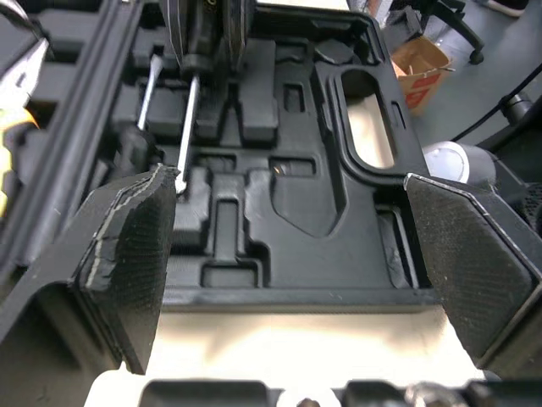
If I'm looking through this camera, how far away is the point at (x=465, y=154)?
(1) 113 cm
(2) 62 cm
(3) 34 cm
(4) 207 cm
(3) 34 cm
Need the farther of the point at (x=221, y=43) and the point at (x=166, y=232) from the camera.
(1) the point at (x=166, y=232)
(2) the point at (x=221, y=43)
(2) the point at (x=221, y=43)
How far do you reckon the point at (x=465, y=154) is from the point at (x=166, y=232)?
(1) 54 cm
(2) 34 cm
(2) 34 cm
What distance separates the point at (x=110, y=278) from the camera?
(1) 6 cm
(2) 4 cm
(1) 6 cm
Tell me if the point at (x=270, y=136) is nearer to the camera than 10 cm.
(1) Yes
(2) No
(2) No
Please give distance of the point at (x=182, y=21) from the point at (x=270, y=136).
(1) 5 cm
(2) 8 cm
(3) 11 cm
(2) 8 cm
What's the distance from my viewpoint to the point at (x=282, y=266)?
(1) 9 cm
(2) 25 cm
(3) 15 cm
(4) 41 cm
(3) 15 cm
